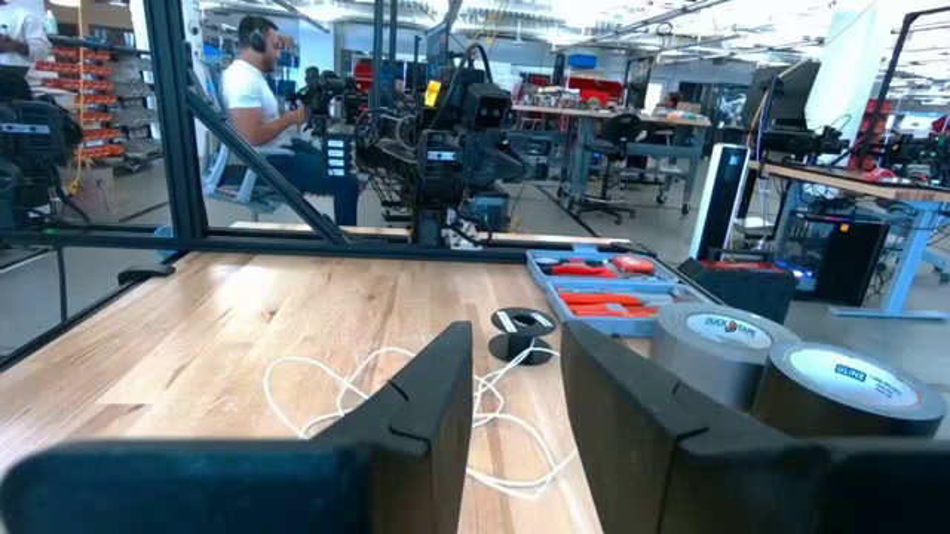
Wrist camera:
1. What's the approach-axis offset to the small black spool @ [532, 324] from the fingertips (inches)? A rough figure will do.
14 in
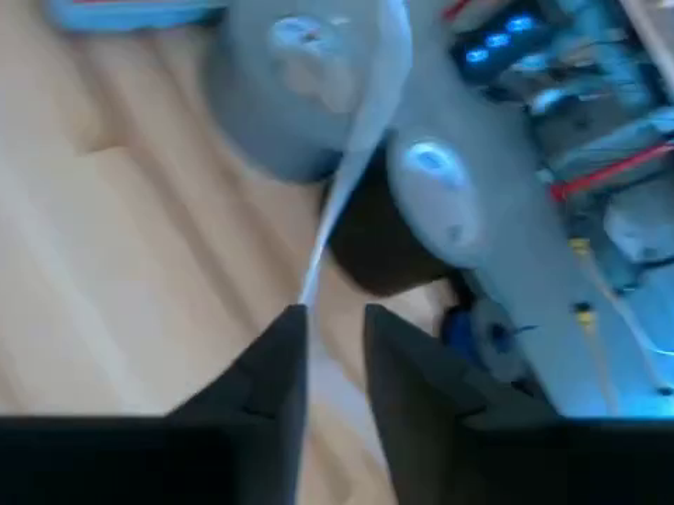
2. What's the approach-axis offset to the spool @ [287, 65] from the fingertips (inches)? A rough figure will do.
9 in
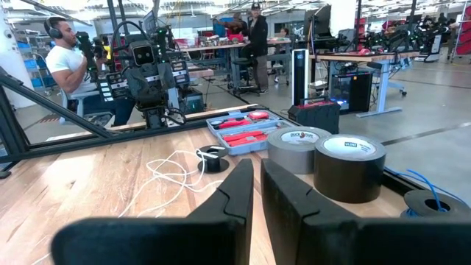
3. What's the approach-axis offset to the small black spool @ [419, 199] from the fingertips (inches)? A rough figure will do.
6 in
